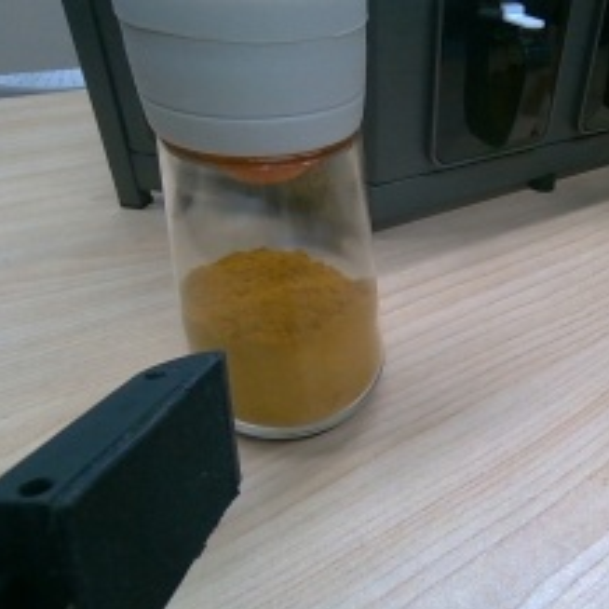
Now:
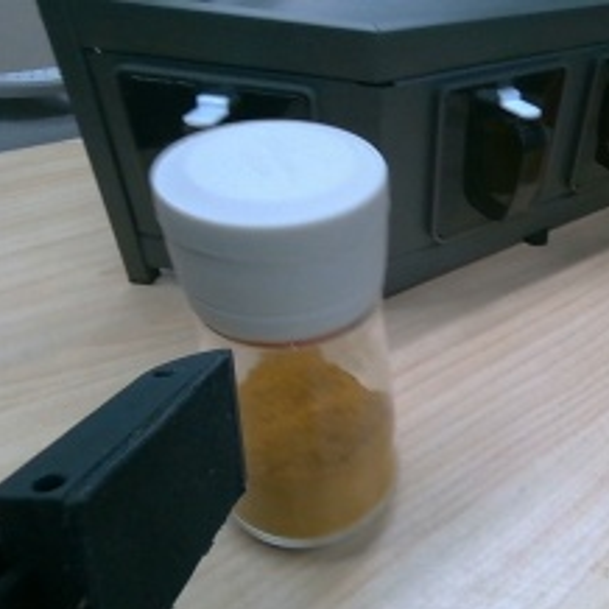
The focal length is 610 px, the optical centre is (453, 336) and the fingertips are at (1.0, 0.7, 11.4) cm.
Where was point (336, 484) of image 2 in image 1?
[309, 355]
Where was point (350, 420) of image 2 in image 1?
[328, 297]
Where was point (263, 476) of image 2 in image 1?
[229, 339]
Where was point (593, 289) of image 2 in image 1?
[601, 230]
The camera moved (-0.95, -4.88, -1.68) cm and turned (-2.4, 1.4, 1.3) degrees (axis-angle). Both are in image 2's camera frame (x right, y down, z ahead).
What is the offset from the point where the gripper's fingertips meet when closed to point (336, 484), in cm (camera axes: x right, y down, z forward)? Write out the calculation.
Match in image 1: (309, 355)
Lens distortion: small
Without the rotation = (309, 355) rotated by (2.4, -1.4, -1.3) degrees = (293, 333)
Shift in y = 333 − 484 = -151 px
Pixels from centre = 333 − 336 = -3 px
Depth = (focal length × move down − pixels from centre × move ahead) / shift = (610 × (-4.88) − (-3) × (-1.68)) / (-151) = (-2976.8 − 5.04) / (-151) = -2981.84 / (-151) = 19.7 cm
Right of the camera = (x − centre x) × depth / focal length = (336 − 453) × 19.7 / 610 = -3.8 cm
Down from the camera = (y − centre y) × depth / focal length = (484 − 336) × 19.7 / 610 = 4.8 cm
Offset = (right, down, depth) − fingertips = (-3.8, 4.8, 19.7) − (1.0, 0.7, 11.4) = (-4.8, 4.1, 8.3) cm
Is that point where the fingertips would close? no
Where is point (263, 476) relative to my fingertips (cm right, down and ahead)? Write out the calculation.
Match in image 1: (229, 339)
Lens distortion: small
Without the rotation = (229, 339) rotated by (2.4, -1.4, -1.3) degrees = (212, 319)
Shift in y = 319 − 476 = -157 px
Pixels from centre = 319 − 336 = -17 px
Depth = (focal length × move down − pixels from centre × move ahead) / shift = (610 × (-4.88) − (-17) × (-1.68)) / (-157) = (-2976.8 − 28.56) / (-157) = -3005.36 / (-157) = 19.1 cm
Right of the camera = (x − centre x) × depth / focal length = (263 − 453) × 19.1 / 610 = -5.9 cm
Down from the camera = (y − centre y) × depth / focal length = (476 − 336) × 19.1 / 610 = 4.4 cm
Offset = (right, down, depth) − fingertips = (-5.9, 4.4, 19.1) − (1.0, 0.7, 11.4) = (-6.9, 3.7, 7.7) cm
Is that point where the fingertips would close? no
